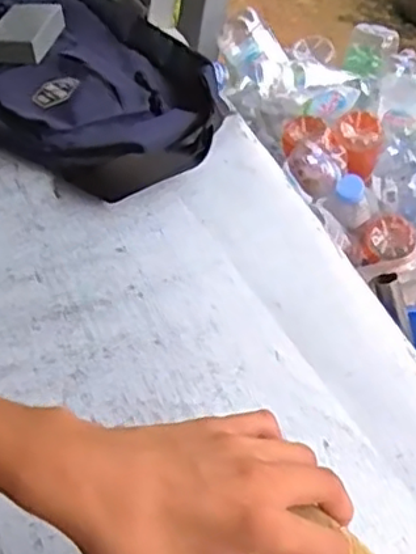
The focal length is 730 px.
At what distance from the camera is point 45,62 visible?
0.809 m

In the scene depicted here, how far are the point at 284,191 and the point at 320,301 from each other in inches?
5.74

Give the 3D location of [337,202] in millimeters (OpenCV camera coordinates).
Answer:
(157, -92, 908)

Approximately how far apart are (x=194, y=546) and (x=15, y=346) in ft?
1.050

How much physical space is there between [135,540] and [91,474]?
1.35 inches

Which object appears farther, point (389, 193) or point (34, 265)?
point (389, 193)

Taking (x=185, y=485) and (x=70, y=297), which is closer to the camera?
(x=185, y=485)

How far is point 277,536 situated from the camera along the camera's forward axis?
332 mm

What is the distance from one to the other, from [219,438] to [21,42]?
1.935ft

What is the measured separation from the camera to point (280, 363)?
0.628 m

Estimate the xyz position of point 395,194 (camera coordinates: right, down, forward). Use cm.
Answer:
(23.5, -10.5, 94.3)

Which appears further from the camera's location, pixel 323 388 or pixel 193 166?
pixel 193 166

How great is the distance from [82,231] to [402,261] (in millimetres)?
427

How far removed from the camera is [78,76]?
783 mm

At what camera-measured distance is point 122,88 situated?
2.550 ft

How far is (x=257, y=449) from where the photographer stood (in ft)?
1.195

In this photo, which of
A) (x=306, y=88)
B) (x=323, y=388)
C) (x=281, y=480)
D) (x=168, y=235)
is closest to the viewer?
(x=281, y=480)

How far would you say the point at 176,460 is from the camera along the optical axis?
1.112 feet

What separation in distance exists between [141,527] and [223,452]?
0.181 feet

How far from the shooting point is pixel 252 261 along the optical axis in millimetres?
698

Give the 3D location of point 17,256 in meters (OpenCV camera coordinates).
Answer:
(-0.174, -0.019, 0.659)

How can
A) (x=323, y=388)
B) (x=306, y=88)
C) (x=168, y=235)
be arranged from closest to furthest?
(x=323, y=388)
(x=168, y=235)
(x=306, y=88)

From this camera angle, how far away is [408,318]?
1041 mm
